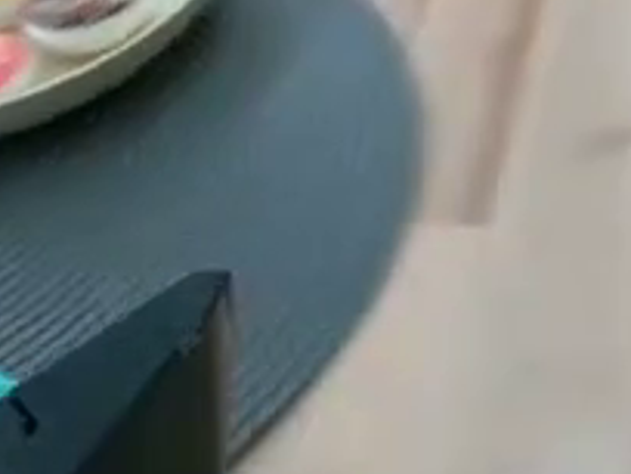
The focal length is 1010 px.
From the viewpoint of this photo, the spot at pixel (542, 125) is 31 cm away.
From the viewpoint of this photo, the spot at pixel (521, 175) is 30 cm away.
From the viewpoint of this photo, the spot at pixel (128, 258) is 30 cm away.
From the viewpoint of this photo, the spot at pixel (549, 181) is 29 cm away.
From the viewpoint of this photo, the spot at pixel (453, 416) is 24 cm away.
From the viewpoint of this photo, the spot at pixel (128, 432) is 7 cm away.
